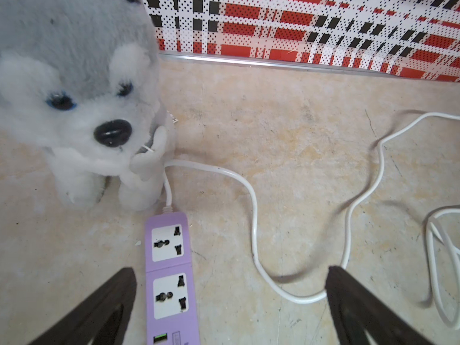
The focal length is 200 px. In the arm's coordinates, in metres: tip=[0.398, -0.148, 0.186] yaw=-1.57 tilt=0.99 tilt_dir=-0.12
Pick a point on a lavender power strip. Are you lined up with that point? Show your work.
Lavender power strip: pixel (170, 286)
Going straight down, the gripper lands at: (206, 281)
Error right in the image ≈ -0.040 m
Error up in the image ≈ -0.004 m
Image right, in the arm's axes = (cos(yaw), sin(yaw)) = (cos(-1.57), sin(-1.57)) = (0.001, -1.000)
Image up, in the arm's axes = (-sin(yaw), cos(yaw)) = (1.000, 0.001)
Move = error right × image right + error up × image up = -0.040 × (0.001, -1.000) + (-0.004) × (1.000, 0.001) = (-0.004, 0.040) m
New position = tip + move = (0.398, -0.148) + (-0.004, 0.040) = (0.394, -0.108) m
Distance to move = √((-0.004)² + 0.040²) = 0.040 m
Lined up (within 0.02 m)? 0.040 ≥ 0.02, so no
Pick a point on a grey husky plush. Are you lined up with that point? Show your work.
Grey husky plush: pixel (50, 52)
Going straight down, the gripper lands at: (206, 281)
Error right in the image ≈ -0.094 m
Error up in the image ≈ 0.091 m
Image right, in the arm's axes = (cos(yaw), sin(yaw)) = (cos(-1.57), sin(-1.57)) = (0.001, -1.000)
Image up, in the arm's axes = (-sin(yaw), cos(yaw)) = (1.000, 0.001)
Move = error right × image right + error up × image up = -0.094 × (0.001, -1.000) + 0.091 × (1.000, 0.001) = (0.091, 0.094) m
New position = tip + move = (0.398, -0.148) + (0.091, 0.094) = (0.489, -0.054) m
Distance to move = √(0.091² + 0.094²) = 0.131 m
Lined up (within 0.02 m)? 0.131 ≥ 0.02, so no
